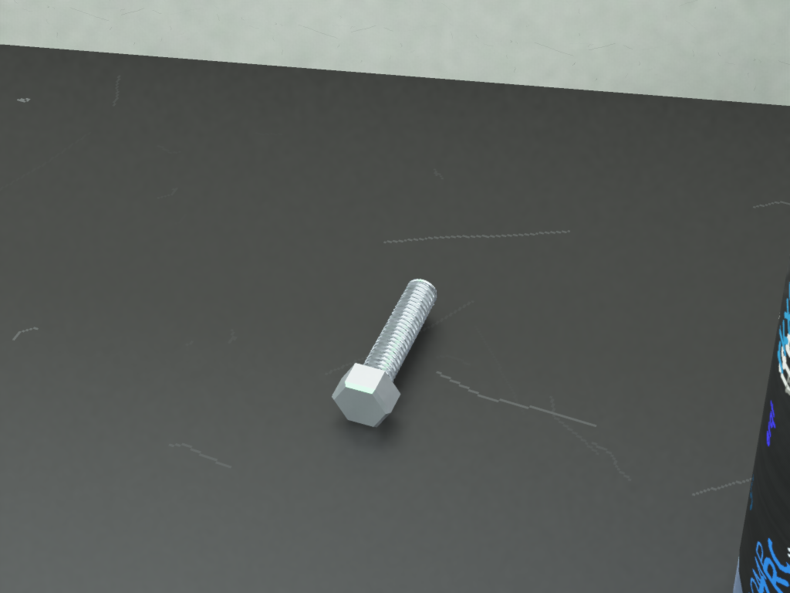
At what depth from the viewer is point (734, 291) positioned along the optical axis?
448mm

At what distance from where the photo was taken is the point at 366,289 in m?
0.45

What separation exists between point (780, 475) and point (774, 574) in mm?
24

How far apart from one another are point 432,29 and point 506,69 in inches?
0.92

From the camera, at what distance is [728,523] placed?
15.61 inches

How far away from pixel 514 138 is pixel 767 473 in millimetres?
176

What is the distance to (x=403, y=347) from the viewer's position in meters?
0.43

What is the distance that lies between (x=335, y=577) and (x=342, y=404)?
0.147 ft

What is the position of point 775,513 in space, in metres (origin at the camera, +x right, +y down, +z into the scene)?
(0.069, 0.040, 0.337)

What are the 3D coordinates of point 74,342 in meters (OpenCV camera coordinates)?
(-0.076, 0.011, 0.441)

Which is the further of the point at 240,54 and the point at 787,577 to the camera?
the point at 240,54

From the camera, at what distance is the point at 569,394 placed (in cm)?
42.5

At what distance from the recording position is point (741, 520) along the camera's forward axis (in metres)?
0.40

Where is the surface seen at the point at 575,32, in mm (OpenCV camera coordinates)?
(48, -71, 495)

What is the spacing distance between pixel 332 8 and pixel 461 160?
0.187 feet

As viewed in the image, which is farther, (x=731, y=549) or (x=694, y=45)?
(x=694, y=45)

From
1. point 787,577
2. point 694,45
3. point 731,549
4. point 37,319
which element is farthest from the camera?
point 694,45

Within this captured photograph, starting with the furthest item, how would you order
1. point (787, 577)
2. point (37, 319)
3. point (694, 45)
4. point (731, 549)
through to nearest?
point (694, 45) → point (37, 319) → point (731, 549) → point (787, 577)

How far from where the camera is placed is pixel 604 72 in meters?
0.50

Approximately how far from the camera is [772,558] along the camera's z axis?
0.34 meters

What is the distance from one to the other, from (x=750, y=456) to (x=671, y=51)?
131mm

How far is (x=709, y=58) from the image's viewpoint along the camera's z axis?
1.620ft

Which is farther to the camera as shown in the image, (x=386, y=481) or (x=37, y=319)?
(x=37, y=319)
